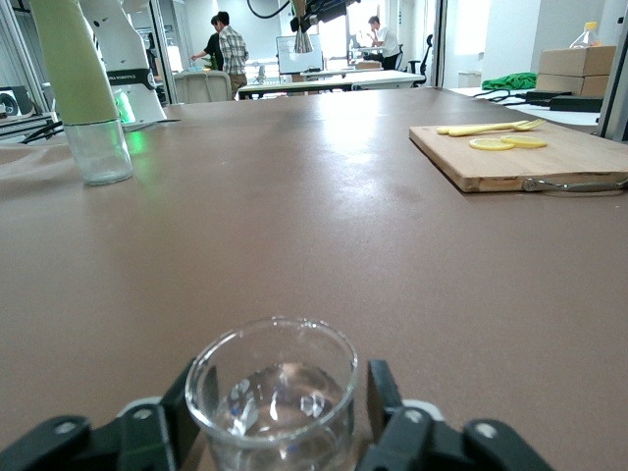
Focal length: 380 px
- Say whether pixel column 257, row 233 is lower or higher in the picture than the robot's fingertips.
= higher
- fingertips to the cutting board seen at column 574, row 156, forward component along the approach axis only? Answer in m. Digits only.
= 0.293
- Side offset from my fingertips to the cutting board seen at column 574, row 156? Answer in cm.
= right: 31.8
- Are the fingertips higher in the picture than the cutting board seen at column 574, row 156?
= no
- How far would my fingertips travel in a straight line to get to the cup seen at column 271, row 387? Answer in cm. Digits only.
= 1.7
